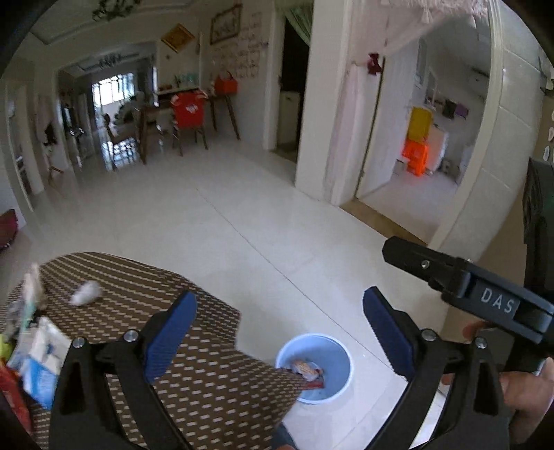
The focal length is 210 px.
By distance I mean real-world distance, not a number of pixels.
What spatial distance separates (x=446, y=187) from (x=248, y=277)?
345.3 centimetres

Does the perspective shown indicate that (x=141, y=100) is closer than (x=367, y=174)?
No

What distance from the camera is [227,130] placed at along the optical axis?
3248 millimetres

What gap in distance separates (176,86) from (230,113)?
185.1 cm

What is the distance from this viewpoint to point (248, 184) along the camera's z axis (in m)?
1.972

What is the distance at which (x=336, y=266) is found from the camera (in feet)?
4.152

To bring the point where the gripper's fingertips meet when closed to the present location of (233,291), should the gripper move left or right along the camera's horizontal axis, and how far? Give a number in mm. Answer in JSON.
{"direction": "left", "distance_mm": 229}

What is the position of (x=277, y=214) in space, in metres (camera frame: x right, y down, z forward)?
(0.004, -0.131, 1.625)

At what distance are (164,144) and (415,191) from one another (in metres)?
3.772

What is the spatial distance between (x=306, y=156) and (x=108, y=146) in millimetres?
3782

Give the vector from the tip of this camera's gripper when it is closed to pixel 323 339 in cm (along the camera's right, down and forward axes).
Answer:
(15.7, 33.0, 52.3)

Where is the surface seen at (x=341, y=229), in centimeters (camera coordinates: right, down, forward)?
(47.9, -1.7, 154.9)

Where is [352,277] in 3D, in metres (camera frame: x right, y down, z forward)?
(0.452, 0.270, 1.209)

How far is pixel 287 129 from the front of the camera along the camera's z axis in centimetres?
288.9

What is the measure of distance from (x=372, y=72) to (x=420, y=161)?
7.647 feet

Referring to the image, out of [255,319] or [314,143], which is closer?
[255,319]

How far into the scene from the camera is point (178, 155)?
2536mm

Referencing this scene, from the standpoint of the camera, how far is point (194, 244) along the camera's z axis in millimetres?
1319

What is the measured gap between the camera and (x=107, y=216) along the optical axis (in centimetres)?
147.4

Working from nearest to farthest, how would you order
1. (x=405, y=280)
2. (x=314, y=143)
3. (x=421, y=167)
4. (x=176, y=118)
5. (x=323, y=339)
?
(x=323, y=339) < (x=405, y=280) < (x=314, y=143) < (x=176, y=118) < (x=421, y=167)

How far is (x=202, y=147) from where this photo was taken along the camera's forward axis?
279.4cm

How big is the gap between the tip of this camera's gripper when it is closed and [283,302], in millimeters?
977

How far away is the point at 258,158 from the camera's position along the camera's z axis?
2.506 meters

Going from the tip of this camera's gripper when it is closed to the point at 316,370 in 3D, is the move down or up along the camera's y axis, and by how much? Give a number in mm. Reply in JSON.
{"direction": "down", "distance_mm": 511}

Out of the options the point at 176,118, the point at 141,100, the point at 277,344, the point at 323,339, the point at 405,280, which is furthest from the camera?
the point at 141,100

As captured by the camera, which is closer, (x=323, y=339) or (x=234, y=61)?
(x=323, y=339)

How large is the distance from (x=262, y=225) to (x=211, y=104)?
2.982 metres
